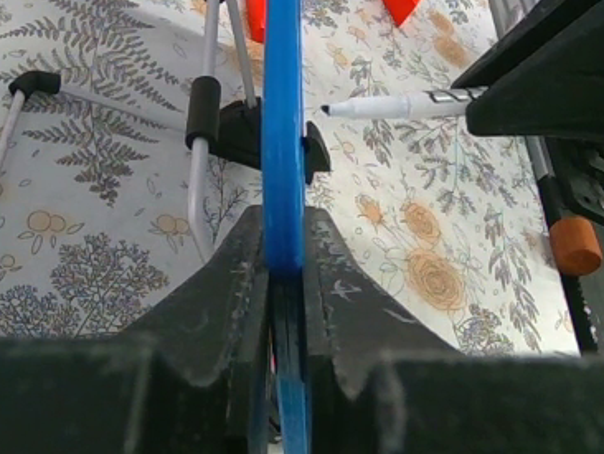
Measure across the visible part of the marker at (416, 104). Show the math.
Real span ≈ 5.4 cm
Endpoints: (322, 109), (470, 102)
Apparent span = √((470 - 322)² + (109 - 102)²) = 148 px
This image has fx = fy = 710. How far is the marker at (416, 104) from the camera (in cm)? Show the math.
Depth = focal length × real span / apparent span = 710 × 5.4 / 148 = 25.9 cm
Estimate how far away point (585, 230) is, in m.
0.483
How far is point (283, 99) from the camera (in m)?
0.115
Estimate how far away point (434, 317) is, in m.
0.390
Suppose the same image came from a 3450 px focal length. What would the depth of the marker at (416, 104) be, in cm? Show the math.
Depth = focal length × real span / apparent span = 3450 × 5.4 / 148 = 125.9 cm
